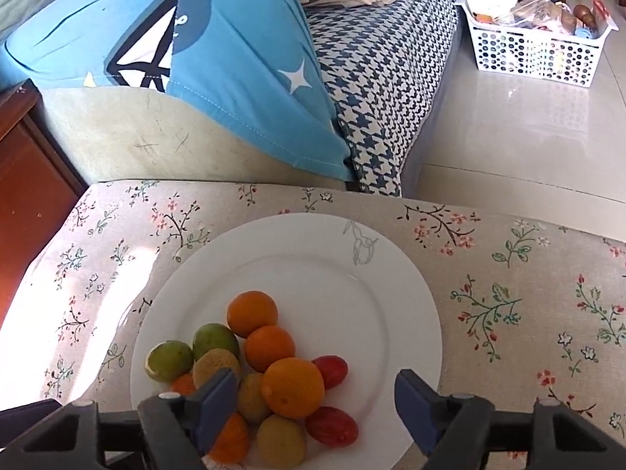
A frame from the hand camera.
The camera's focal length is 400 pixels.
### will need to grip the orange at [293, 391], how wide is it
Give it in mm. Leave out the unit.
32

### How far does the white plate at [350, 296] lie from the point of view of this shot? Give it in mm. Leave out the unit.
253

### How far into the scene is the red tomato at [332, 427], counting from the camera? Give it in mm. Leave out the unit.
197

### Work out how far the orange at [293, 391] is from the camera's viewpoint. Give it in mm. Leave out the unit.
195

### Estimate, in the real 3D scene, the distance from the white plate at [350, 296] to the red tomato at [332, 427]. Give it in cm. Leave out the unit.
8.7

